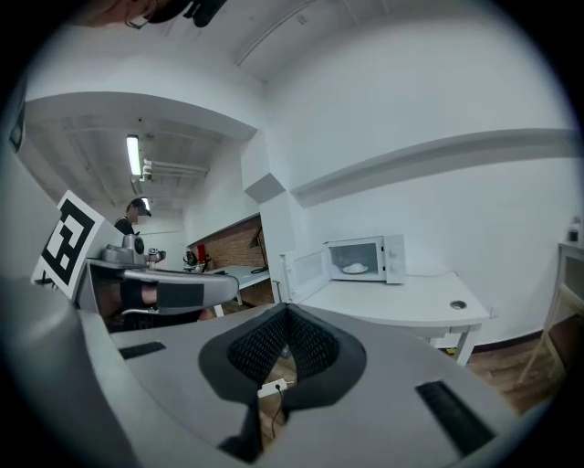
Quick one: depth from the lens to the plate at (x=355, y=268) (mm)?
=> About 765 mm.
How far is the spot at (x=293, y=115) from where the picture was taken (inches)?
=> About 41.3 in.
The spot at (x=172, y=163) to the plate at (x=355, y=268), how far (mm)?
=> About 3765 mm.
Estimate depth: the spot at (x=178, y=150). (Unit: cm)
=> About 209.6 cm.
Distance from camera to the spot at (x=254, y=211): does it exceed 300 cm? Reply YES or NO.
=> NO.
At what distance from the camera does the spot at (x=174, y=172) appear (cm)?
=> About 252.8 cm.
